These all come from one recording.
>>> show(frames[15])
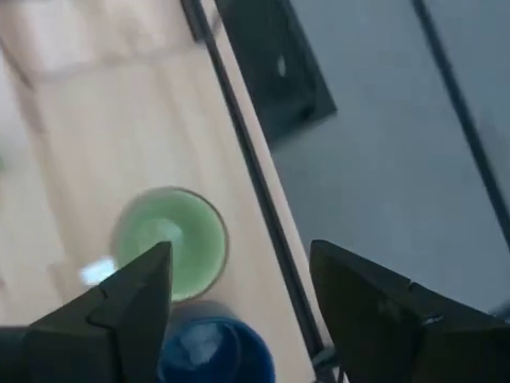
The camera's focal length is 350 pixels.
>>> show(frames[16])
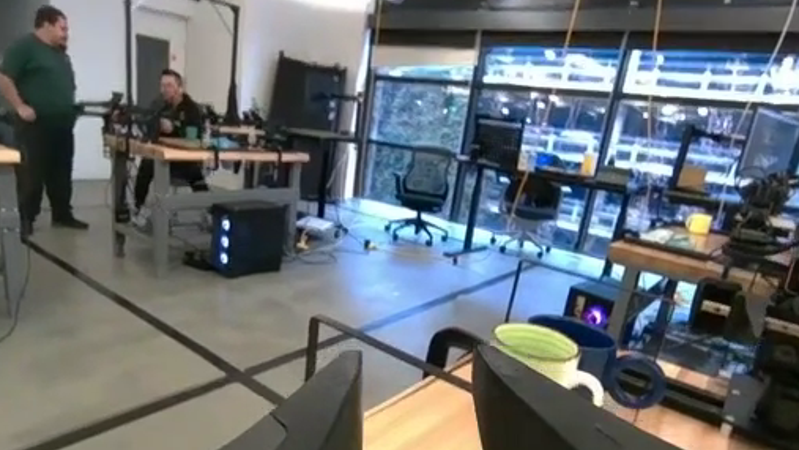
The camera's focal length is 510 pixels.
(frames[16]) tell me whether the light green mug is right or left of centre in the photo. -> right
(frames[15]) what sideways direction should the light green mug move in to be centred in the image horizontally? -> right
